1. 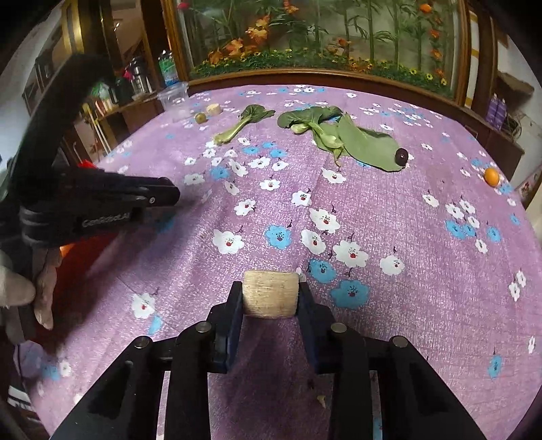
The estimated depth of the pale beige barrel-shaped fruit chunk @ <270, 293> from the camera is 10.7 centimeters.
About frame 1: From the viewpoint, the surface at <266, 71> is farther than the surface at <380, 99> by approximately 53.7 centimeters.
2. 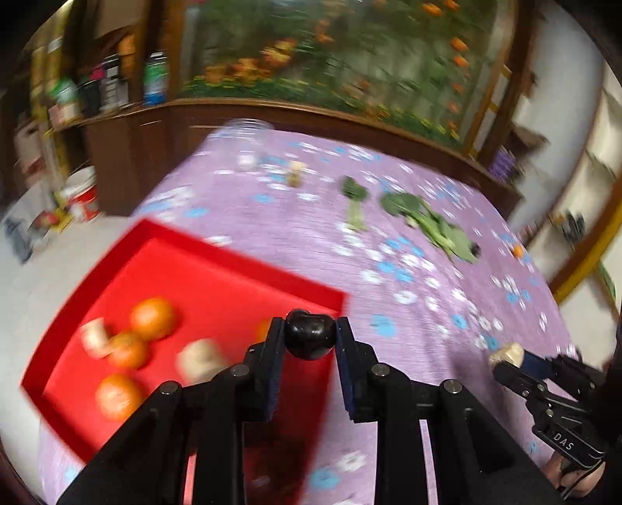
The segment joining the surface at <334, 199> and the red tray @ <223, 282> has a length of 24.1 centimeters.
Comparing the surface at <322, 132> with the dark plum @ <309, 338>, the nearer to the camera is the dark plum @ <309, 338>.
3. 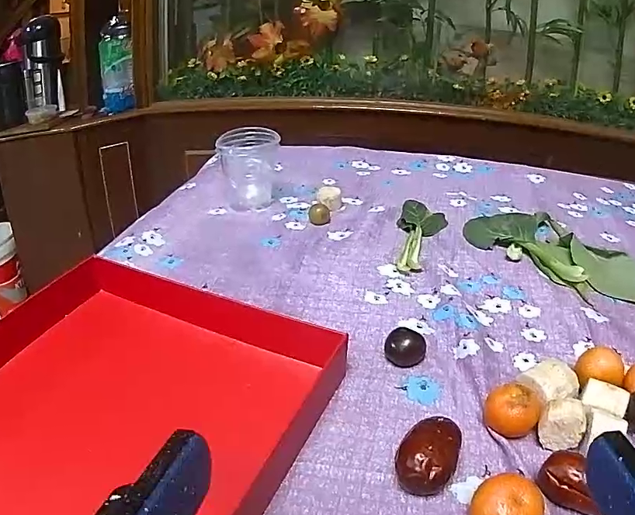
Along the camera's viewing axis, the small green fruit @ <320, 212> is 52.3 centimeters out.
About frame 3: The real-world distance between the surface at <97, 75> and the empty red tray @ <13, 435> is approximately 151.6 centimeters.
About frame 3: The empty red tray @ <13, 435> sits 24.5 centimeters from the camera.
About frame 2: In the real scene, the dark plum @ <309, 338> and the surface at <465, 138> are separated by 165.9 centimeters, point to point.
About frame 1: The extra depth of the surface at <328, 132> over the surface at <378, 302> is 12.9 centimeters.
